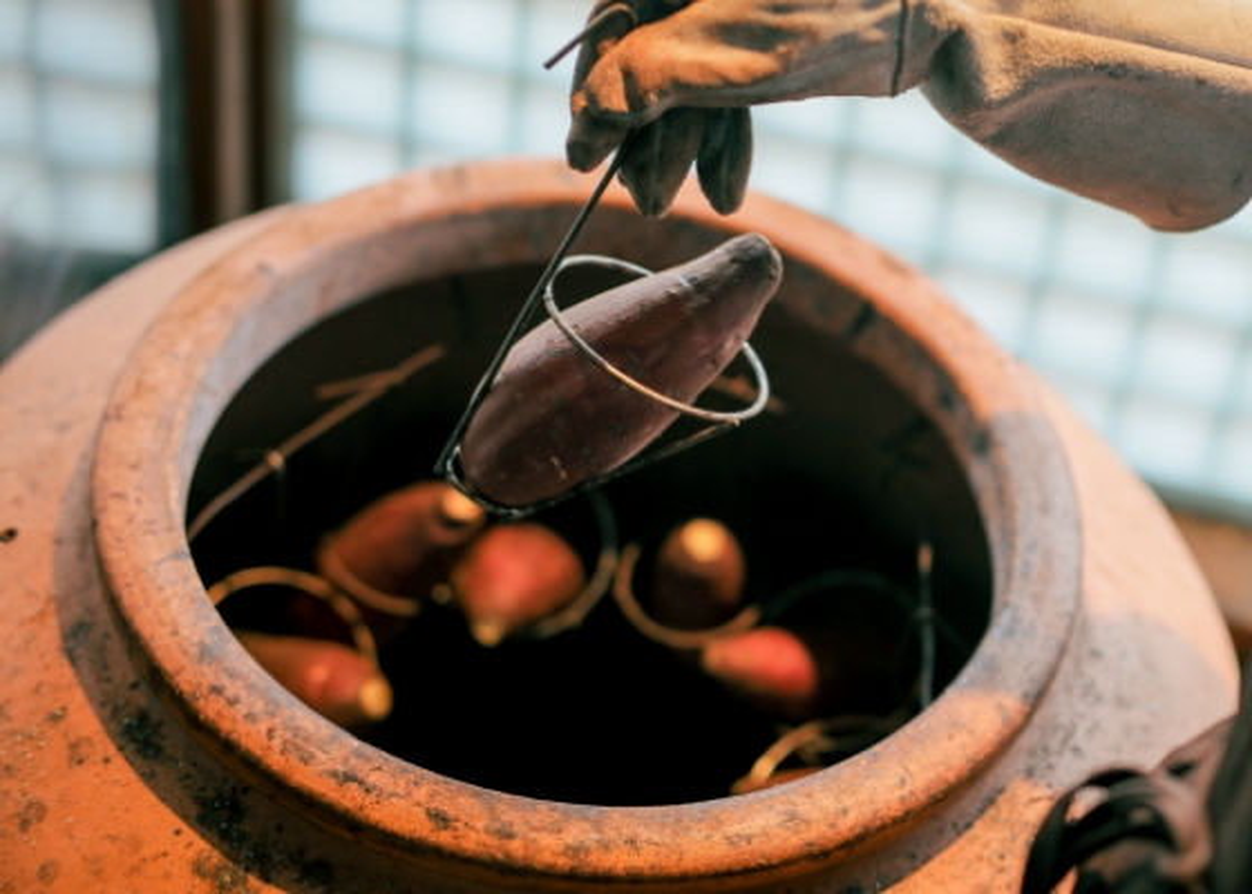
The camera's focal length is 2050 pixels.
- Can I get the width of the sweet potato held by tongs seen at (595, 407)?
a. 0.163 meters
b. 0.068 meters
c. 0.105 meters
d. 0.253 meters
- b
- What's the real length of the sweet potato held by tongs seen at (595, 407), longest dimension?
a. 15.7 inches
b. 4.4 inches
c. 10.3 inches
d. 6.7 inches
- d
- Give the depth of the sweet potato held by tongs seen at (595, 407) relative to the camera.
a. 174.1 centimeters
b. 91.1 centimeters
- b
